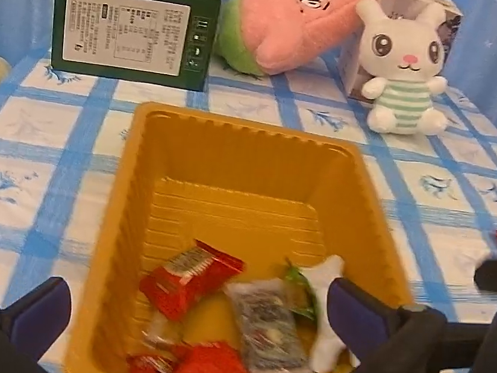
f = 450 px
1. Please work out how wide the red candy packet at [199, 270] is.
about 35 millimeters
2. What is the maximum extent of the red candy packet at [199, 270]?
about 62 millimeters
3. Quick one: the white bunny plush at [400, 53] or the red candy packet at [199, 270], which is farther out from the camera?
the white bunny plush
4. What is the true 3D distance from the white bunny plush at [400, 53] to the pink plush at [287, 25]?
about 157 millimeters
